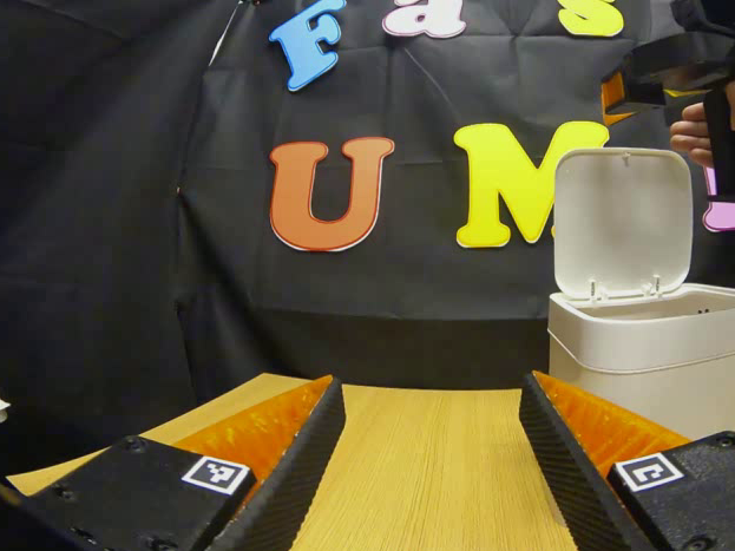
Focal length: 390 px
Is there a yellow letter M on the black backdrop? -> Yes, there is
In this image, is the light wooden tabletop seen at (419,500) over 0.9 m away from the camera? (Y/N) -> N
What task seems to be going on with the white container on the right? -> Its lid seems to be getting opened or closed, with a second gripper held just above it.
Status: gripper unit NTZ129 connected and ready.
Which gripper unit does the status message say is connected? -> The connected gripper unit is NTZ129.
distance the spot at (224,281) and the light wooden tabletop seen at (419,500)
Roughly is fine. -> approximately 0.65 m
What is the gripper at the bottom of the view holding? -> Nothing
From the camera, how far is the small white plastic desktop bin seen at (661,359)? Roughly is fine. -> approximately 0.19 m
